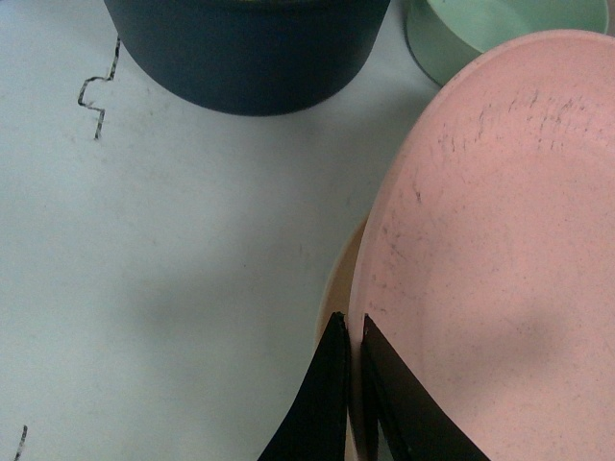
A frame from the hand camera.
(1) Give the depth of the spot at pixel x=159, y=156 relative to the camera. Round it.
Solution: roughly 8 inches
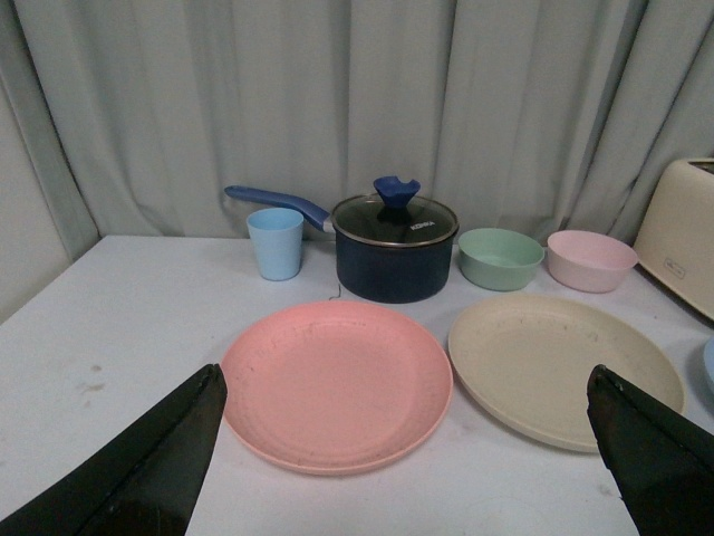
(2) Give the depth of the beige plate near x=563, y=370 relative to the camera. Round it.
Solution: roughly 18 inches
